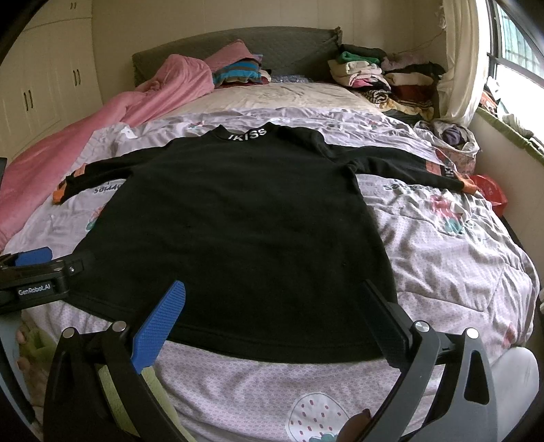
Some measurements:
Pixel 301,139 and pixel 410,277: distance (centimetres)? 34.3 cm
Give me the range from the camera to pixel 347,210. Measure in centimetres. 26.1 cm
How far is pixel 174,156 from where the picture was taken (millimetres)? 393 mm
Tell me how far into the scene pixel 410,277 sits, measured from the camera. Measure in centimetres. 18.8 cm
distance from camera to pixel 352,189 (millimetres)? 294 mm
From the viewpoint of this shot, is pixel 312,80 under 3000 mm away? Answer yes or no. Yes
